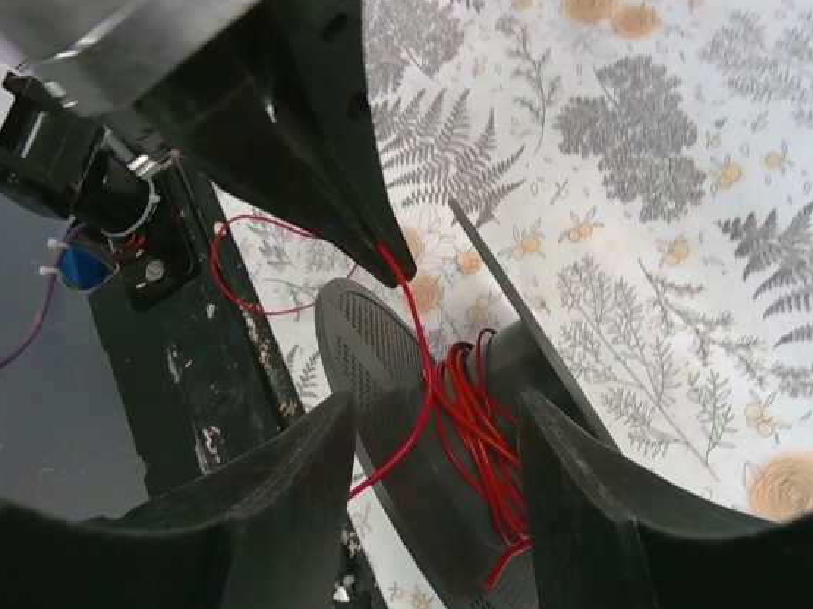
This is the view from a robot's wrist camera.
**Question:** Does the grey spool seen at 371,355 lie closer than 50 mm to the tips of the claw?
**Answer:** nope

